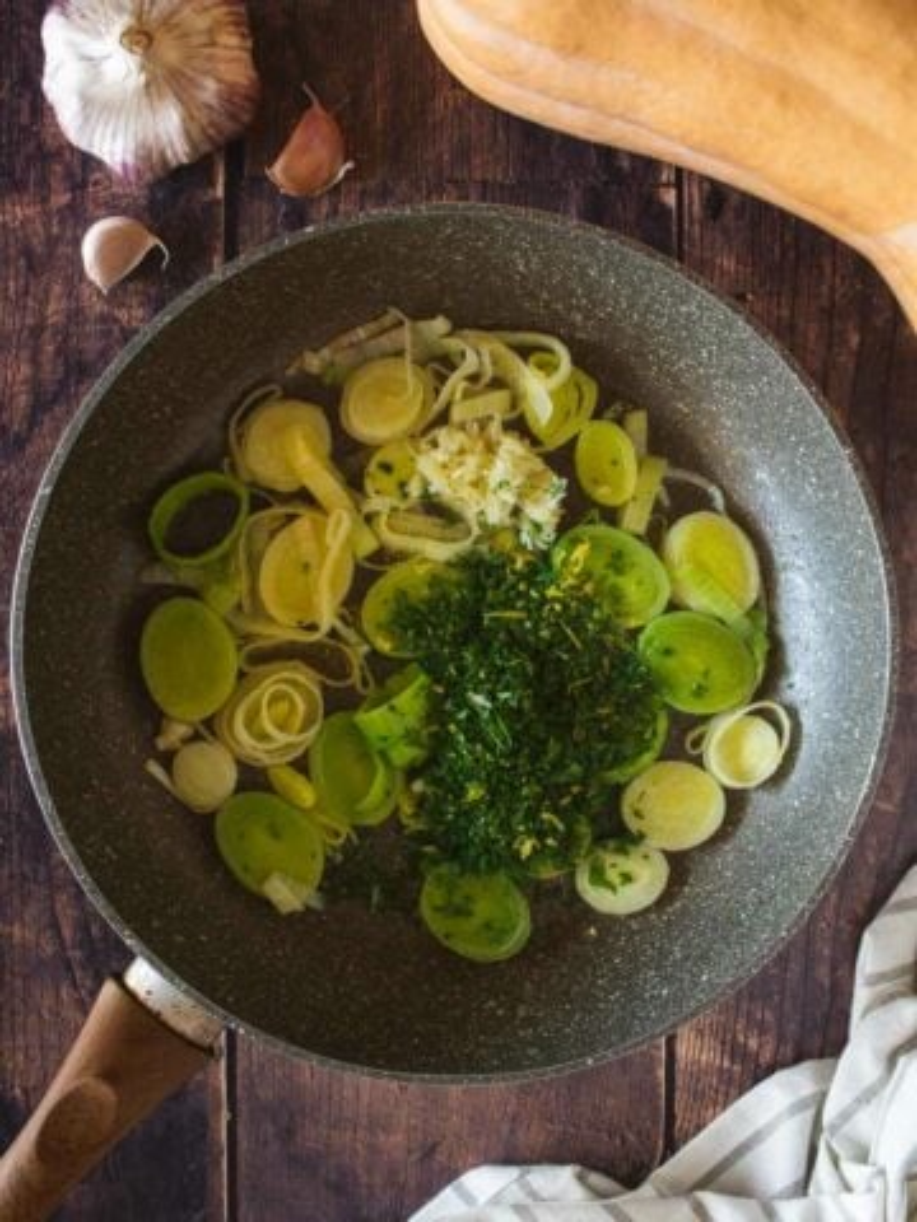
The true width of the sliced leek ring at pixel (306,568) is 2.7 centimetres.
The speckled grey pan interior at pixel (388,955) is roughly 27.1 centimetres across.
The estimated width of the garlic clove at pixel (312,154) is 2.2 centimetres.
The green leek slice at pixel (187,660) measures 3.0 centimetres across.
